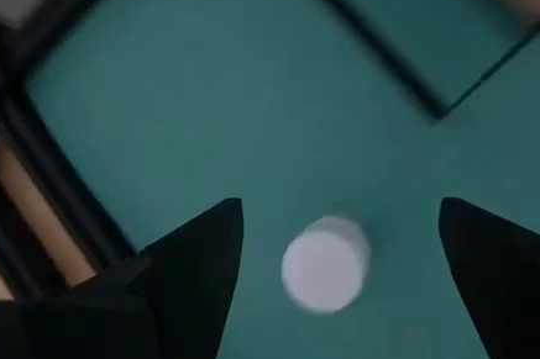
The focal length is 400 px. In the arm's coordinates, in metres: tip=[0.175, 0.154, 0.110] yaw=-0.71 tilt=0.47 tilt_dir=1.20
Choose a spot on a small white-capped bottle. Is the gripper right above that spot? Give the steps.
Small white-capped bottle: pixel (326, 265)
Going straight down, the gripper lands at: (358, 202)
Error right in the picture ≈ -0.009 m
Error up in the picture ≈ -0.020 m
Picture right, in the arm's axes = (cos(yaw), sin(yaw)) = (cos(-0.71), sin(-0.71)) = (0.758, -0.652)
Picture up, in the arm's axes = (-sin(yaw), cos(yaw)) = (0.652, 0.758)
Move = error right × picture right + error up × picture up = -0.009 × (0.758, -0.652) + (-0.020) × (0.652, 0.758) = (-0.020, -0.009) m
Target = tip + move = (0.175, 0.154) + (-0.020, -0.009) = (0.155, 0.145) m
Length of the move = √((-0.020)² + (-0.009)²) = 0.022 m
Lined up (within 0.02 m)? 0.022 ≥ 0.02, so no
